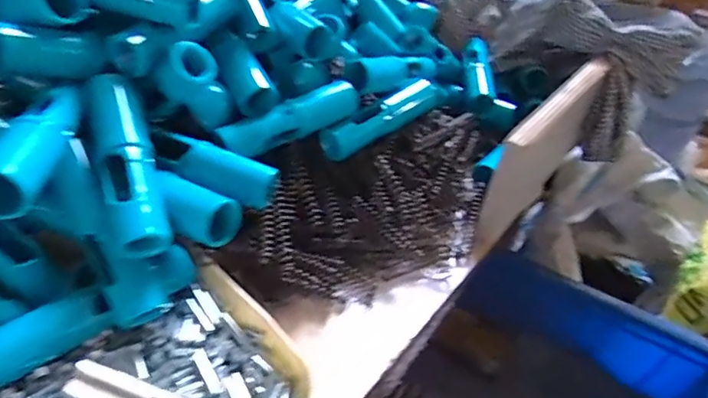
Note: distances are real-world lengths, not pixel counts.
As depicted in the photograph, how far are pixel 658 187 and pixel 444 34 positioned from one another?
458mm

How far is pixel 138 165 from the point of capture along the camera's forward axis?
0.310 metres

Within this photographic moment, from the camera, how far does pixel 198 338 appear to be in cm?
33.5

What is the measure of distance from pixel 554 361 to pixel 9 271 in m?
0.631

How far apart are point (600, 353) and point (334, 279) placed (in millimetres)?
432

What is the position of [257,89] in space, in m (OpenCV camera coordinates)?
(-0.072, -0.081, 0.392)

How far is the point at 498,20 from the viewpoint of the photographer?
633mm

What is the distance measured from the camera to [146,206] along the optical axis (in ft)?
0.988

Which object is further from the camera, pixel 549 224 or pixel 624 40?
pixel 549 224

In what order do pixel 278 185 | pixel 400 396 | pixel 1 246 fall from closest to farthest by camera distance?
1. pixel 1 246
2. pixel 278 185
3. pixel 400 396

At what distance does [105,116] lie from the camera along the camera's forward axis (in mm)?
328

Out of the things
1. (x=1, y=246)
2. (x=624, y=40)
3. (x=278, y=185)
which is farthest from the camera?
(x=624, y=40)

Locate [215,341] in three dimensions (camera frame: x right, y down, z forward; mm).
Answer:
(-88, 91, 336)

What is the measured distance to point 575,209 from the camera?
898mm

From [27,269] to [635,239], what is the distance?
0.860 metres

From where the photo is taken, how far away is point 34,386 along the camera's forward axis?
292mm

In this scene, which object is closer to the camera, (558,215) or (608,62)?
(608,62)

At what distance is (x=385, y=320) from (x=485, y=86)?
0.289 metres

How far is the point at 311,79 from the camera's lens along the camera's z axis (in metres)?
0.455

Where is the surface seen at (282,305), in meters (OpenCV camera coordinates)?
(-0.055, 0.081, 0.401)

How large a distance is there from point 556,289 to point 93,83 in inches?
20.98

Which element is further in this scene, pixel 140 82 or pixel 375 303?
pixel 375 303

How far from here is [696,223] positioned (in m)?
1.632
